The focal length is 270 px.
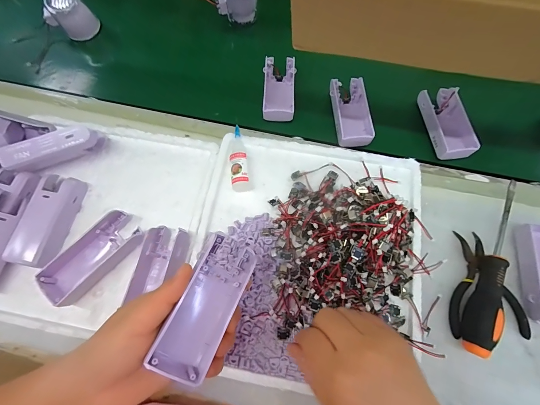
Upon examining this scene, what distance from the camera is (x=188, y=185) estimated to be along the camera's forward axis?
34.4 centimetres

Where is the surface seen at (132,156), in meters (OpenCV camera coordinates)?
(-0.183, -0.061, 0.359)

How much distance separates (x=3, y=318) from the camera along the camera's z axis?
290 millimetres

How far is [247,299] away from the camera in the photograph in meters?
0.28

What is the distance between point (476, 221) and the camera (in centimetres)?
33.9

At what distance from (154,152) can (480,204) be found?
0.43 m

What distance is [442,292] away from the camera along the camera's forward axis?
0.31 metres

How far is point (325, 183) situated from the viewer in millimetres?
329

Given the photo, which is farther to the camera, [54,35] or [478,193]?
[54,35]

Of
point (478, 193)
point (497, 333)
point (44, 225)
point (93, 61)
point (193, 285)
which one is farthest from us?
point (93, 61)

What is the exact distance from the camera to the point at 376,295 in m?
0.29

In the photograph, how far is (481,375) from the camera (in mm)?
281

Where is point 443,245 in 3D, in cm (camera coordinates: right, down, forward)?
(20.9, 5.2, 32.4)

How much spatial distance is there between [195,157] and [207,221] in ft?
0.30

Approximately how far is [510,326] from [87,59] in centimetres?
76.4

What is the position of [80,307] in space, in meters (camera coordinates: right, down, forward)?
(-0.213, 0.117, 0.303)

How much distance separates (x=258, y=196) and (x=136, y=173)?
0.535 ft

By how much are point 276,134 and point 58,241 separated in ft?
1.01

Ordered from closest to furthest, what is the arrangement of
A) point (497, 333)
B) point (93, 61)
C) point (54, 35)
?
1. point (497, 333)
2. point (54, 35)
3. point (93, 61)

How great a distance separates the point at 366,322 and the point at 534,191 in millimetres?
300

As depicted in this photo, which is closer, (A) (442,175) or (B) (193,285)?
(B) (193,285)

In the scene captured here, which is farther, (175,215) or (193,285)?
(175,215)

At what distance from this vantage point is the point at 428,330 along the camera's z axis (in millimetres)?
293
